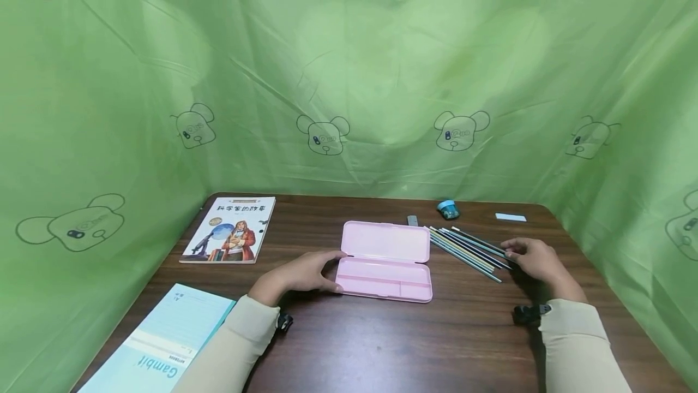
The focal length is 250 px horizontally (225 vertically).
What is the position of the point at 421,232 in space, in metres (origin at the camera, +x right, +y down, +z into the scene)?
(0.165, 0.094, 0.590)

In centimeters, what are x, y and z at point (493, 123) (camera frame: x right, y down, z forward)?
(32.1, -18.0, 56.9)

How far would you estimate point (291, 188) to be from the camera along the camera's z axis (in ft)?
2.46

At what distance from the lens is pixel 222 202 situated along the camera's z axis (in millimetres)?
726

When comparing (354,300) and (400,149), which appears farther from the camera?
(400,149)

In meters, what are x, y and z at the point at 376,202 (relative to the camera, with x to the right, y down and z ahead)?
(0.075, 0.022, 0.753)

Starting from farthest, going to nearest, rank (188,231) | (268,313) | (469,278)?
(188,231) > (469,278) > (268,313)

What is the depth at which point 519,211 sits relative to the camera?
719 mm

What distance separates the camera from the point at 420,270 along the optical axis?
553 mm

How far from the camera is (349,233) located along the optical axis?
0.60 m

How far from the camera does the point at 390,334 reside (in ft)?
1.55

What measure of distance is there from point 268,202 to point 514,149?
661mm

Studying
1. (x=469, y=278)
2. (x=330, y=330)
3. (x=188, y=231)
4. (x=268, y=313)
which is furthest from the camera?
(x=188, y=231)

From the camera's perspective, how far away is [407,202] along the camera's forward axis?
75.5 cm

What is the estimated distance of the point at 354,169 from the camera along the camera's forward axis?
2.195 feet

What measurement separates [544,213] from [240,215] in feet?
2.76

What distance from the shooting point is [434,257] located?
1.961ft

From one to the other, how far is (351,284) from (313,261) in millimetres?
112

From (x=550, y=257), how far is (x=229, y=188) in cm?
80.7

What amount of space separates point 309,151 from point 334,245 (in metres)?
0.27

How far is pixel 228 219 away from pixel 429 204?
567 mm

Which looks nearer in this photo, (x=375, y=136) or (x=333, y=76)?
(x=333, y=76)

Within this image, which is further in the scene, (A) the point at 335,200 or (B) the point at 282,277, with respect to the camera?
(A) the point at 335,200
